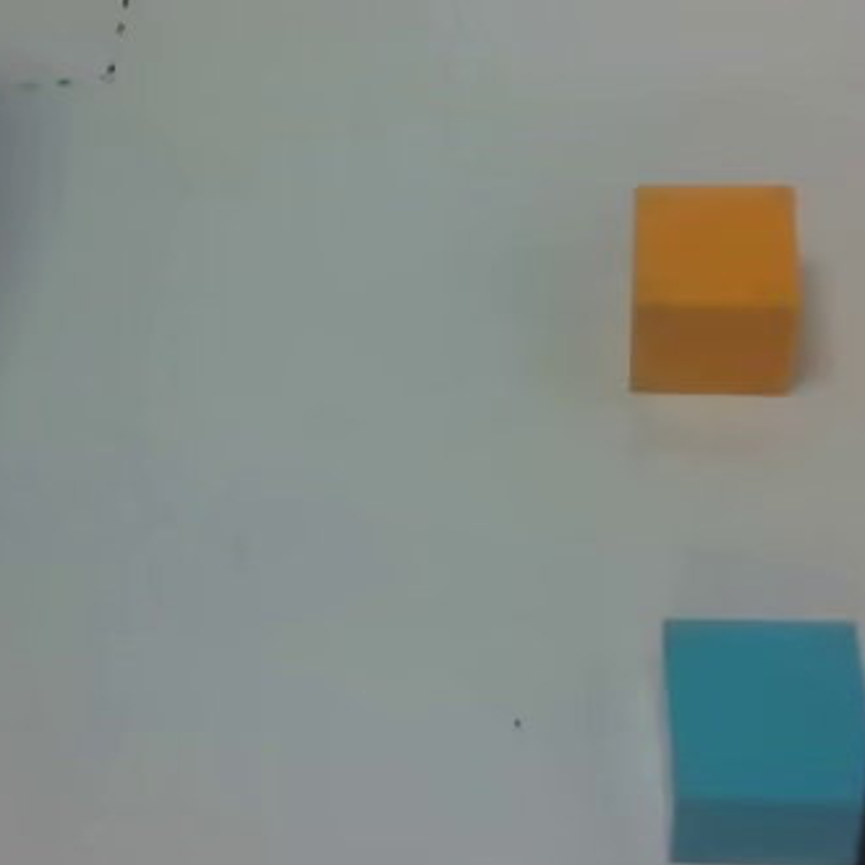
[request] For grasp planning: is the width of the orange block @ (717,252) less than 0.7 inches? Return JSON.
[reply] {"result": false}
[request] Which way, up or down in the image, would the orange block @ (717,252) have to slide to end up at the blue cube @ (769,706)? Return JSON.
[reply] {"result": "down"}
